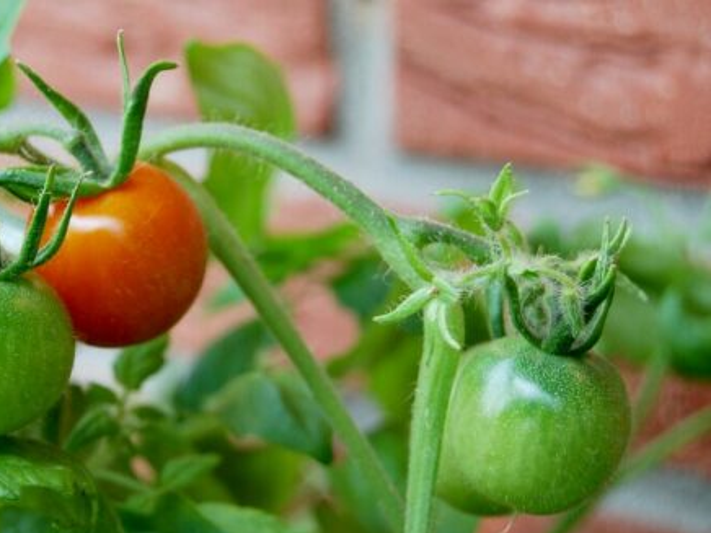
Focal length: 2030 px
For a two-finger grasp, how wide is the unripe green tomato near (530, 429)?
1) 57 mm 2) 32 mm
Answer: 2
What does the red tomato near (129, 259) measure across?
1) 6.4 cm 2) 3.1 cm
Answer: 2
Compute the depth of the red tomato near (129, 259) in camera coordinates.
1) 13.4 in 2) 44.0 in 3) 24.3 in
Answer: 1
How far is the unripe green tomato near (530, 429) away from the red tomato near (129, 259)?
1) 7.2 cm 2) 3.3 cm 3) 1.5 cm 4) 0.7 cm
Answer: 1
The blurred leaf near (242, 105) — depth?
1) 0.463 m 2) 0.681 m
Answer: 1
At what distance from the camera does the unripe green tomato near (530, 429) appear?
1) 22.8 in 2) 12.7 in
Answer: 2
